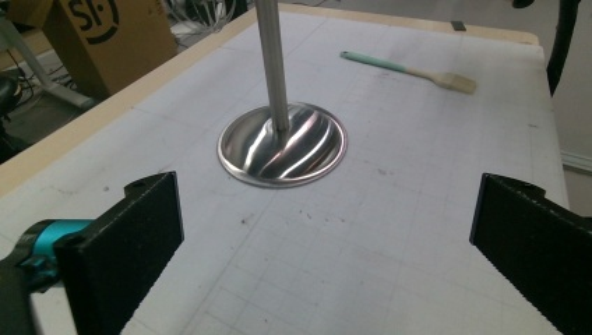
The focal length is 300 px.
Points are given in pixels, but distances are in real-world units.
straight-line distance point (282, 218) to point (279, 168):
5.9 cm
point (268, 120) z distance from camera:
36.5 cm
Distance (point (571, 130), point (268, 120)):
124.6 cm
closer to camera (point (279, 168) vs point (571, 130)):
point (279, 168)
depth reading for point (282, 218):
27.5 cm
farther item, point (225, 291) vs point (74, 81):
point (74, 81)
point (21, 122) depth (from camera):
150.0 cm
